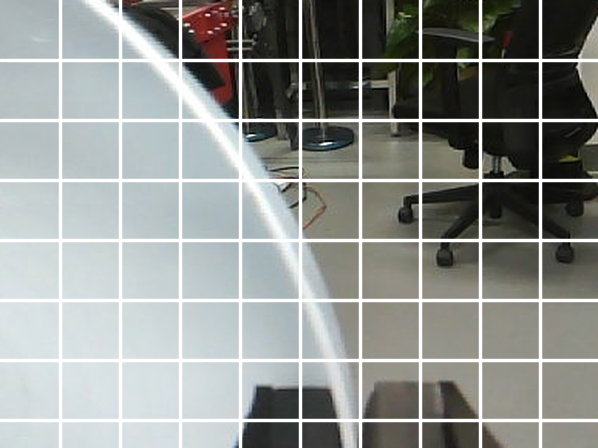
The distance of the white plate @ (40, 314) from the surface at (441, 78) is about eighty-eight inches.
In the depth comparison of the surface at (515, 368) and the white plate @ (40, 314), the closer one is the white plate @ (40, 314).
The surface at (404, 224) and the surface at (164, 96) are one hundred five inches apart.
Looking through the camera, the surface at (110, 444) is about six inches away.
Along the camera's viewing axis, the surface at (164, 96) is five inches out.
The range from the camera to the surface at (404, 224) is one hundred eight inches.
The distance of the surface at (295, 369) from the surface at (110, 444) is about two inches.
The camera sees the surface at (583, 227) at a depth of one hundred three inches.
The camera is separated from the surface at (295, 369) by five inches.
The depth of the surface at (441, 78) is ninety inches.
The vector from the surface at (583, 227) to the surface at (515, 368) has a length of thirty-eight inches.
